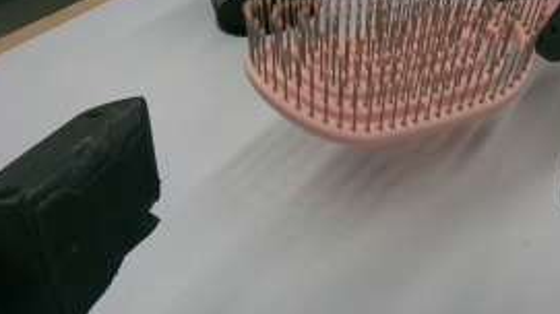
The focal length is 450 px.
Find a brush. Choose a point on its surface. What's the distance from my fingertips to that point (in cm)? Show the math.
Where the fingertips would meet: at (348, 116), depth ~ 10.8 cm
Brush: at (381, 67), depth ~ 18.1 cm
Ahead = object depth - fingertip depth = 18.1 - 10.8 = 7.3 cm
Right of the fingertips ~ 1.6 cm
Down from the fingertips ~ -2.3 cm
Total distance = sqrt(ahead**2 + right**2 + down**2) = sqrt(7.3**2 + 1.6**2 + (-2.3)**2) = 7.8 cm
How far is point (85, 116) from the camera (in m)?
0.084
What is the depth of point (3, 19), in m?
1.445
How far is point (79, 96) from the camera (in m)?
0.297
